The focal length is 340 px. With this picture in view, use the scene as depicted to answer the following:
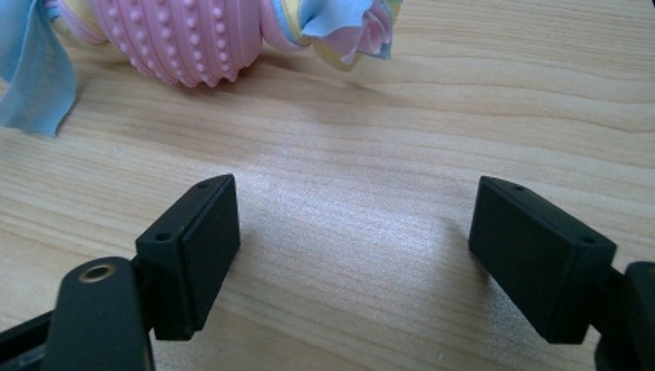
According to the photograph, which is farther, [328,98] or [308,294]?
[328,98]

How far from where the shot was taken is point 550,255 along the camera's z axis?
66 millimetres

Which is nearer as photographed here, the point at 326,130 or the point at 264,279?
the point at 264,279

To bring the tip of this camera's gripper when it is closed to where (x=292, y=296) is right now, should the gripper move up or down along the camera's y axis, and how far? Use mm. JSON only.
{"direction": "down", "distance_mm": 24}

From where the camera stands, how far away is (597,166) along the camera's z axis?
0.120m

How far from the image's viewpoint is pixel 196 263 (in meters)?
0.065

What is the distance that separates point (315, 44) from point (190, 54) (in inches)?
1.64

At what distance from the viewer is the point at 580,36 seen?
0.500 feet

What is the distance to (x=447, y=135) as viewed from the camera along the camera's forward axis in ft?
0.413

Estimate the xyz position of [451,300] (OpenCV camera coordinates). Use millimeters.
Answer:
(37, 34, 98)

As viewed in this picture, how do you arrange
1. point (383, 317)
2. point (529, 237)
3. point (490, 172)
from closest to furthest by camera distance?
point (529, 237)
point (383, 317)
point (490, 172)

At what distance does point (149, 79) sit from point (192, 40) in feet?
0.152

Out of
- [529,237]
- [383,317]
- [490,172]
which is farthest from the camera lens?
[490,172]

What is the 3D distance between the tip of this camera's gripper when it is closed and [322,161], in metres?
0.021

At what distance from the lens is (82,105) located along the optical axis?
0.130 m

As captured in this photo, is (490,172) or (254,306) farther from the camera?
(490,172)

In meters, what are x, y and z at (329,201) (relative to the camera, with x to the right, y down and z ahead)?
(0.001, 0.005, 0.113)

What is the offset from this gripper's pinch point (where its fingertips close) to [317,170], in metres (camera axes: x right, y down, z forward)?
(-0.012, -0.014, 0.006)

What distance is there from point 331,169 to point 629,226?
0.100 m

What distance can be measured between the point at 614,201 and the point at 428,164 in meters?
0.063

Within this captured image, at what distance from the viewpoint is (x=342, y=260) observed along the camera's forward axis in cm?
10.3

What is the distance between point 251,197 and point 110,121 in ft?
0.213

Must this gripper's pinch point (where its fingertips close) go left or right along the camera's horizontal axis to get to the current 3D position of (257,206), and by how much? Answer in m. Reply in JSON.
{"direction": "left", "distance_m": 0.032}

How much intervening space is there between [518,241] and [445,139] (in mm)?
59

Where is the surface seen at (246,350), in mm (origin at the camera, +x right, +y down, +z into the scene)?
(-22, 45, 92)

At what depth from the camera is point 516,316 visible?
3.79 inches

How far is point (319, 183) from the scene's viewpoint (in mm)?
116
